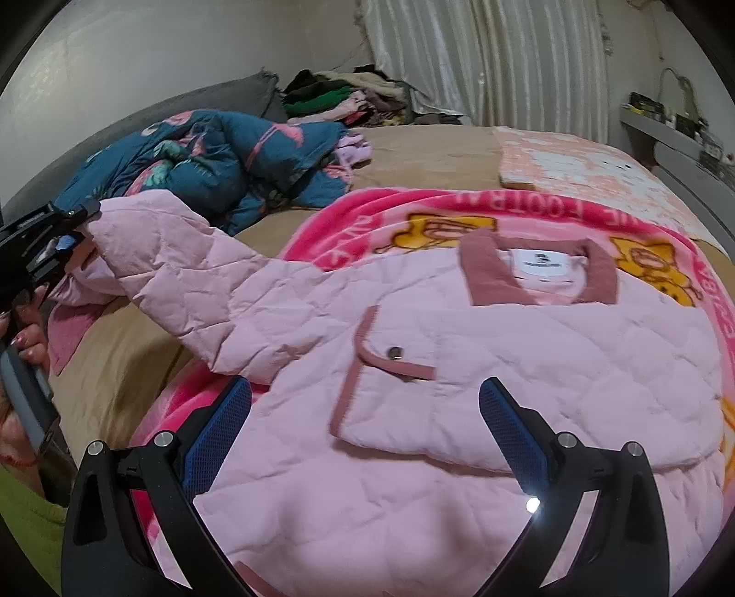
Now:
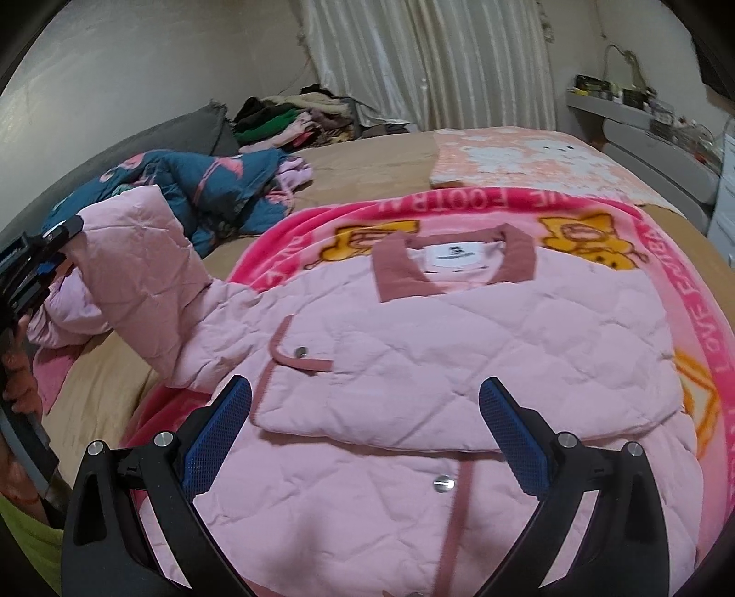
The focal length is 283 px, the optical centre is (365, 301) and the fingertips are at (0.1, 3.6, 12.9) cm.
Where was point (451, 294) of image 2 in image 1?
[549, 307]
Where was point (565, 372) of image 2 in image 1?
[649, 402]
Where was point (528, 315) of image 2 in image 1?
[620, 341]
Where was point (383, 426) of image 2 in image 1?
[495, 448]
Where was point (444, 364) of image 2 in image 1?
[553, 384]
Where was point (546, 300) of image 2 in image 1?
[633, 327]
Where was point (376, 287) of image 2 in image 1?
[467, 286]
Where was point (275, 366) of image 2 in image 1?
[362, 366]
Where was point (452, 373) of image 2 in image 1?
[560, 394]
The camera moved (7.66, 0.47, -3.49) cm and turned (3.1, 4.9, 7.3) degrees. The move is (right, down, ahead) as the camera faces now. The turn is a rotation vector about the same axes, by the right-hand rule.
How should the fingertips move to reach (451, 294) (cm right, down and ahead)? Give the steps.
Match in image 1: (549, 307)
Lens distortion: too large to triangulate
Depth ≈ 29.2 cm
Right of the camera ≈ 9.2 cm
Down from the camera ≈ -0.8 cm
From the fingertips = (right, down, depth) - fingertips = (9.2, -0.8, 29.2) - (0.1, 3.6, 12.9) = (9.1, -4.4, 16.3) cm
Between the fingers? no
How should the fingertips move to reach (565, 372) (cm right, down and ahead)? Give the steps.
Match in image 1: (649, 402)
Lens distortion: too large to triangulate
Depth ≈ 18.7 cm
Right of the camera ≈ 16.7 cm
Down from the camera ≈ 5.9 cm
From the fingertips = (right, down, depth) - fingertips = (16.7, 5.9, 18.7) - (0.1, 3.6, 12.9) = (16.6, 2.3, 5.8) cm
Between the fingers? no
